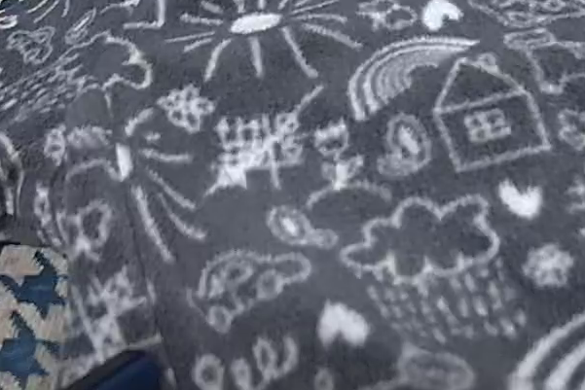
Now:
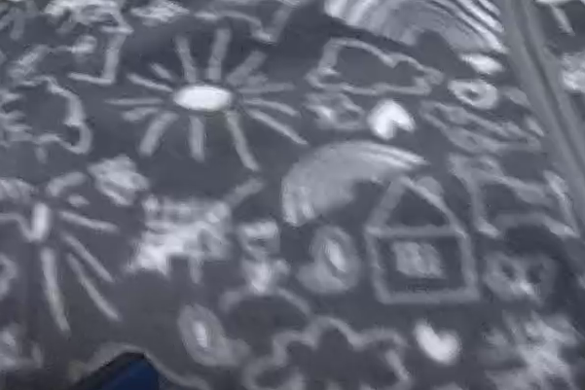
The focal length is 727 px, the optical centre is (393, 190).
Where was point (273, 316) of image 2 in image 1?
[357, 208]
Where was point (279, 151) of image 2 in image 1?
[337, 56]
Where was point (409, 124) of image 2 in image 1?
[457, 14]
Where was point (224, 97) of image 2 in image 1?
[276, 19]
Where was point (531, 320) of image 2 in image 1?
out of view
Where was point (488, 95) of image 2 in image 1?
out of view
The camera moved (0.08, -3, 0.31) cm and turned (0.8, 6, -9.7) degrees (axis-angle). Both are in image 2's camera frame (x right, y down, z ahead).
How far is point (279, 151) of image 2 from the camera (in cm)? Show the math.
Same point in image 1: (337, 56)
Lens distortion: small
Corrected for the turn = (337, 56) rotated by (-0.8, -6, 9.7) degrees = (283, 51)
Disparity in y = 51 - 151 = -100 px
Pixels from centre = 51 - 190 = -139 px
Depth = (focal length * move down - pixels from centre * move ahead) / disparity = (727 * (-3) - (-139) * 0.31) / (-100) = (-2181 - (-43.09)) / (-100) = -2137.91 / (-100) = 21.4 cm
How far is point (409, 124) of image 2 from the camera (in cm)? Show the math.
Same point in image 1: (457, 14)
Lens distortion: small
Corrected for the turn = (457, 14) rotated by (-0.8, -6, 9.7) degrees = (409, 32)
Disparity in y = 32 - 124 = -92 px
Pixels from centre = 32 - 190 = -158 px
Depth = (focal length * move down - pixels from centre * move ahead) / disparity = (727 * (-3) - (-158) * 0.31) / (-92) = (-2181 - (-48.98)) / (-92) = -2132.02 / (-92) = 23.2 cm
